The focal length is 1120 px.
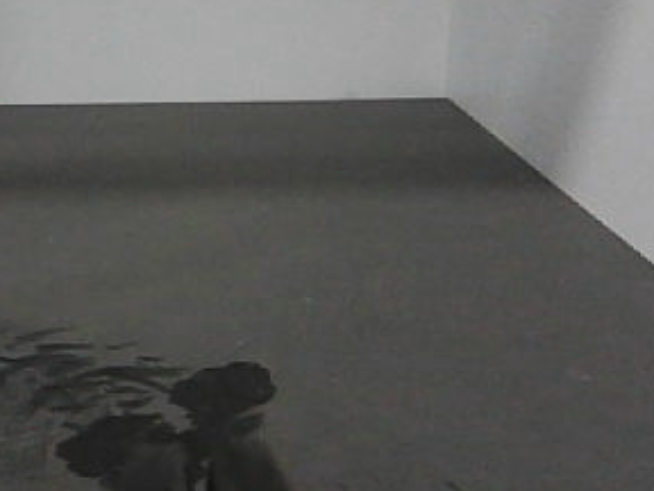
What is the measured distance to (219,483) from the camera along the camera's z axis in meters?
0.10

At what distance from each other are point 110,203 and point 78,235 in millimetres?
63

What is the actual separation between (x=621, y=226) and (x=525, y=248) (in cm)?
6.2

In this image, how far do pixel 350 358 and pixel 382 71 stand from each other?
57.0cm

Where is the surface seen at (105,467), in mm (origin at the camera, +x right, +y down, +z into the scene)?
(-74, 74, 371)

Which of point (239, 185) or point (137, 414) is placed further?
point (239, 185)

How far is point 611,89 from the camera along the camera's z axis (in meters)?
0.64

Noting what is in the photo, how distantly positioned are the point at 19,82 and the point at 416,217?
0.45 meters

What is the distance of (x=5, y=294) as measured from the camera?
52.0 centimetres

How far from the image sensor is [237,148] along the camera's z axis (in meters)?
0.81

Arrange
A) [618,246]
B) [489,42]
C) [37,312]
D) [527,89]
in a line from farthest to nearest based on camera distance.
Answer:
[489,42] > [527,89] > [618,246] > [37,312]

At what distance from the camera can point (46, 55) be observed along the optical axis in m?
0.95

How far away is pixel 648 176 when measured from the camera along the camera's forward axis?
1.966 ft

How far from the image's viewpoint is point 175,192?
2.298 feet

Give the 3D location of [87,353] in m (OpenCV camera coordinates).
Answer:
(-0.099, 0.045, 0.458)

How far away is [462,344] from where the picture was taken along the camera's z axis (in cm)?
47.8

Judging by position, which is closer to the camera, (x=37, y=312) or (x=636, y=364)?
(x=636, y=364)

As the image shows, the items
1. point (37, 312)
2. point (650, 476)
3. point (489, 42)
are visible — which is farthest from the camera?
point (489, 42)

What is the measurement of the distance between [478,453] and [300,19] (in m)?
0.64

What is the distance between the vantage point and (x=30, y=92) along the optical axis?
959mm

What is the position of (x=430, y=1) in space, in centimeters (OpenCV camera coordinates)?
(8.7, -20.9, 98.1)

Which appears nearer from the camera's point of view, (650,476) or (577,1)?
(650,476)

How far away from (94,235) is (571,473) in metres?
0.32
